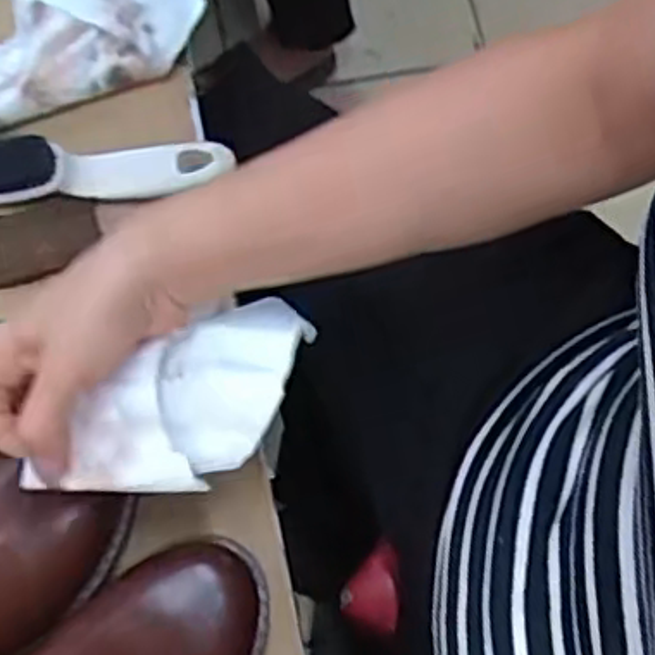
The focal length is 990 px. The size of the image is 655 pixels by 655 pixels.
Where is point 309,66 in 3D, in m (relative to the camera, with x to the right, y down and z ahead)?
(-0.026, -0.376, 1.426)

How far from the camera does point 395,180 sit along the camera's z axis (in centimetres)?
44.2

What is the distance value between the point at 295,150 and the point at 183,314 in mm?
92

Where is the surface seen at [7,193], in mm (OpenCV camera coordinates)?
(-186, -78, 571)

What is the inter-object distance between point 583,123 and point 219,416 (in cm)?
20.8

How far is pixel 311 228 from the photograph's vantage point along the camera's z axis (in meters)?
0.45

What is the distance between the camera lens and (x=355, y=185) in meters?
0.44

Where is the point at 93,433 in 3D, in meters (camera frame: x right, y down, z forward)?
(-0.107, 0.048, 0.449)

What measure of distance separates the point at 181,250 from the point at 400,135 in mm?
109

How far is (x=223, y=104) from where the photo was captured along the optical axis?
142.6 centimetres

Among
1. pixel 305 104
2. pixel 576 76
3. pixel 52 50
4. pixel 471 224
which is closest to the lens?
pixel 576 76

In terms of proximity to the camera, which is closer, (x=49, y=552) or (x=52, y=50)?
(x=49, y=552)

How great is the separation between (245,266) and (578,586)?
19.8 cm

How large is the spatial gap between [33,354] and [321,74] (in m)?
1.09

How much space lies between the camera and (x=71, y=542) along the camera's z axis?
0.48m

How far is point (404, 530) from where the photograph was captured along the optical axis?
55.0 centimetres

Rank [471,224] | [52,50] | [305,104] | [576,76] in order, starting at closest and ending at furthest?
[576,76] → [471,224] → [52,50] → [305,104]

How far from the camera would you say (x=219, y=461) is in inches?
18.55

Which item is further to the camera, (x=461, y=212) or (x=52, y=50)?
(x=52, y=50)

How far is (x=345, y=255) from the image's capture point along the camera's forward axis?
45.9 centimetres

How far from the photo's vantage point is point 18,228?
0.57 meters

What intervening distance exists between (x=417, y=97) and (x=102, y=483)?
0.743 feet
